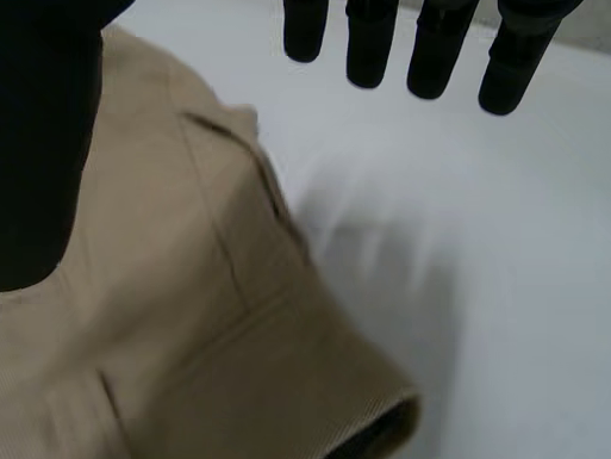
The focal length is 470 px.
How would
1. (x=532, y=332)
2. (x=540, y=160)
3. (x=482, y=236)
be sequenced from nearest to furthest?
1. (x=532, y=332)
2. (x=482, y=236)
3. (x=540, y=160)

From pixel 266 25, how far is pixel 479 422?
1.461ft

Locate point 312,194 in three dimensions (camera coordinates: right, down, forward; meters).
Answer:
(0.004, -0.019, 0.266)

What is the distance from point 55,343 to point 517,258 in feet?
0.720

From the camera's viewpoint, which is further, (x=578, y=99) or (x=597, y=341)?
(x=578, y=99)

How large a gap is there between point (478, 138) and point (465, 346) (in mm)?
201

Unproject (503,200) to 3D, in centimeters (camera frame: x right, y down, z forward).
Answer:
(11.9, -1.7, 28.9)

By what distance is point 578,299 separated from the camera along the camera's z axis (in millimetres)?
229

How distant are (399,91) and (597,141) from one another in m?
0.159

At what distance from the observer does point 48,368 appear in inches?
6.30

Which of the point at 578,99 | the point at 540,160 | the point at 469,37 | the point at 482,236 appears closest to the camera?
the point at 482,236

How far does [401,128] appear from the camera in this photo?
345 mm

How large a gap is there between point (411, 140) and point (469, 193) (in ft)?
0.214

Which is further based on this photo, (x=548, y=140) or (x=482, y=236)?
(x=548, y=140)

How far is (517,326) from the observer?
21.0 centimetres

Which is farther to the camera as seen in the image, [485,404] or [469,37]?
[469,37]

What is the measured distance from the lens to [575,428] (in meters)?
0.174

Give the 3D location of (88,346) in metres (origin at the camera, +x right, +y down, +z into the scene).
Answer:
(-0.080, 0.043, 0.168)

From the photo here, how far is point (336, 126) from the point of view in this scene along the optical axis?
0.333m

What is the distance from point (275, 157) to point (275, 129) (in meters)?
0.036

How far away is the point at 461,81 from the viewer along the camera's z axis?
1.444 feet

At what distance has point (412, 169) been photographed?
0.302 meters

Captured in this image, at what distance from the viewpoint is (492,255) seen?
246 millimetres
